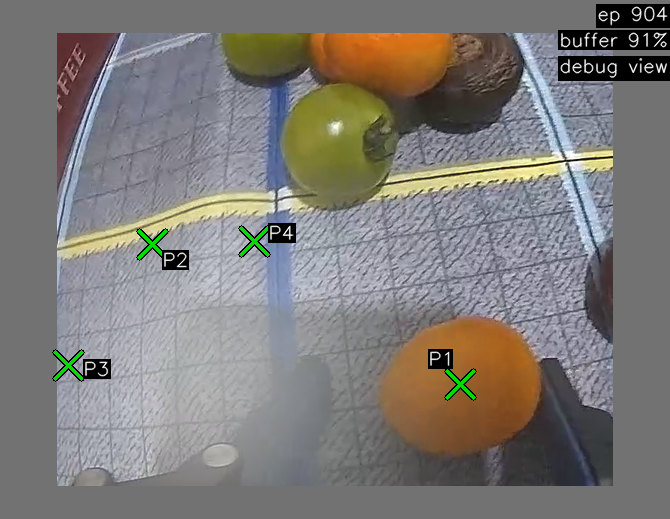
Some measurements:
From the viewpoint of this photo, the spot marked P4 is 15.1 centimeters away.
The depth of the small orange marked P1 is 9.3 centimeters.
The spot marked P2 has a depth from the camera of 15.8 centimeters.
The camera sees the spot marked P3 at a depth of 14.6 centimeters.
